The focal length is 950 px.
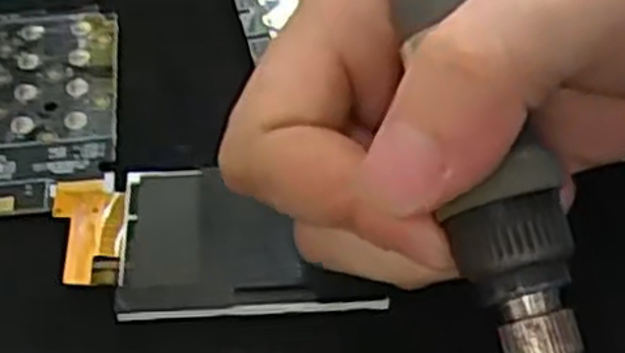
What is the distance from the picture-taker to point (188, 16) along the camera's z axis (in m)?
0.281

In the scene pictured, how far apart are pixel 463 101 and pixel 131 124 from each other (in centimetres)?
12.5

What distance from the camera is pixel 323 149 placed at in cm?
17.2

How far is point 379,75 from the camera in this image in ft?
0.600

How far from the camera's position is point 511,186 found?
0.157 metres

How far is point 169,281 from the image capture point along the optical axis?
21.4 cm

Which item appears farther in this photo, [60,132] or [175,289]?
[60,132]

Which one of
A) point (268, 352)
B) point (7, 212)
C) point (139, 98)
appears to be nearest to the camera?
point (268, 352)

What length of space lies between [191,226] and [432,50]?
0.094 metres

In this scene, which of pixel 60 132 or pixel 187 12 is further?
pixel 187 12

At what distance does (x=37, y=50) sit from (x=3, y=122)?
0.093 feet

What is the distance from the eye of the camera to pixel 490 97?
14.8 centimetres

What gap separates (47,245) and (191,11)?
93 millimetres

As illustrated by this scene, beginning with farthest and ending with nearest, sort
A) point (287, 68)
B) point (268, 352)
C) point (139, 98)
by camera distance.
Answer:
point (139, 98) > point (268, 352) > point (287, 68)

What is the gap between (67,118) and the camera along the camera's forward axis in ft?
0.817

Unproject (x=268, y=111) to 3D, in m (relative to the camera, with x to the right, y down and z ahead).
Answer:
(-0.008, -0.012, 0.173)

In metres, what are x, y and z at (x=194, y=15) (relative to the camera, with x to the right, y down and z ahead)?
(-0.035, -0.048, 0.282)

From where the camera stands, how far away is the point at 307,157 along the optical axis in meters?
0.171

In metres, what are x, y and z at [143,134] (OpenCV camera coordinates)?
(-0.045, -0.011, 0.249)

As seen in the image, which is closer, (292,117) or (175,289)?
(292,117)

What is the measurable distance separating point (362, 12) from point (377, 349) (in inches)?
2.85

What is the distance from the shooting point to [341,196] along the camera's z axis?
16.9cm
